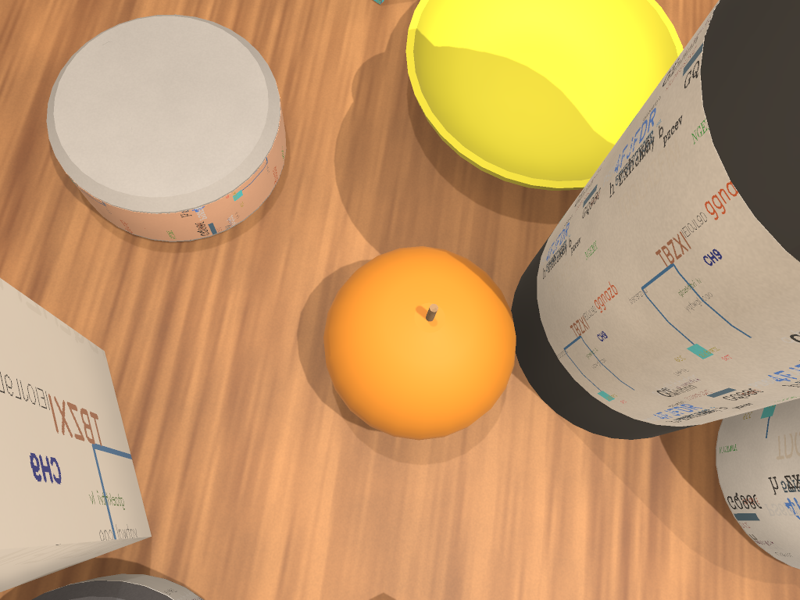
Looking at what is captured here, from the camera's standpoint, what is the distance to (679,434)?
266 millimetres

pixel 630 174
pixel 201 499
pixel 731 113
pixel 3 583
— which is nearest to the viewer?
pixel 731 113

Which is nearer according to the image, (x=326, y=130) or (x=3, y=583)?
(x=3, y=583)

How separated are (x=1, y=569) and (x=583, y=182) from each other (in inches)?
8.78

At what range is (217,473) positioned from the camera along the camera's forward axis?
9.80 inches

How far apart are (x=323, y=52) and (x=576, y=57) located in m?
0.114

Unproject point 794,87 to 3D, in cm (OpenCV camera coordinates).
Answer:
(5.9, -3.2, 10.3)

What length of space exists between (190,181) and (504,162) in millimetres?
126

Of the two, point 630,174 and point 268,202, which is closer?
point 630,174

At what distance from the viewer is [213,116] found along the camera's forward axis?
0.253 m

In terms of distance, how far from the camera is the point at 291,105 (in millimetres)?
297

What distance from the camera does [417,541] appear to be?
247 millimetres

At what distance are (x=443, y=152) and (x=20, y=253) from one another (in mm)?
174

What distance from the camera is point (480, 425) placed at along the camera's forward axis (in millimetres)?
261

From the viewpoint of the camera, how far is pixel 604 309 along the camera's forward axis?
186mm

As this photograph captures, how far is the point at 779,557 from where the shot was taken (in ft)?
0.810

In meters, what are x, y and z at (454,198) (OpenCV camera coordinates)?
(0.023, -0.043, 0.289)
